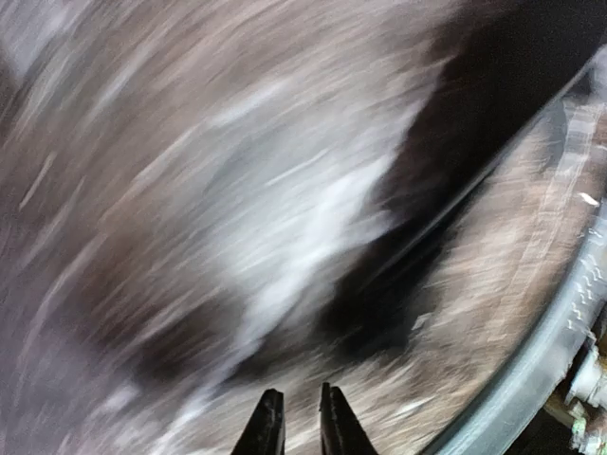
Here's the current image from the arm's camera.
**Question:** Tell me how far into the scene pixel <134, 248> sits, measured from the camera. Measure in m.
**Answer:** 0.070 m.

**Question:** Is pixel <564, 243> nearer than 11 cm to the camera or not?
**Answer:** No.

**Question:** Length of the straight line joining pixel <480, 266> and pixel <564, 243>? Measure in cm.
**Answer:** 14.8 cm.

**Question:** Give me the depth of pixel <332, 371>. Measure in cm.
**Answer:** 11.5 cm.

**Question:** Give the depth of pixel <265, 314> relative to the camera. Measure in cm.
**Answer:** 9.2 cm.

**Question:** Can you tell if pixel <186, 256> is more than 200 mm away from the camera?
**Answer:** No.

